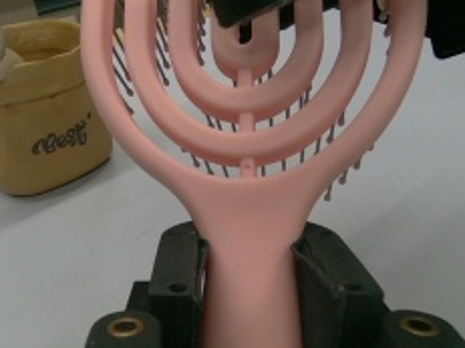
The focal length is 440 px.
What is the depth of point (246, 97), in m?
0.081
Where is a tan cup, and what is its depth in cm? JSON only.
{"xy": [41, 137], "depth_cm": 24.1}
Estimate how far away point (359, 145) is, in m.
0.080
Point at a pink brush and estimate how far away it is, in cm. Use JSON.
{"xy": [248, 206], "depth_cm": 8.2}
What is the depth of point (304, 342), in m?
0.081
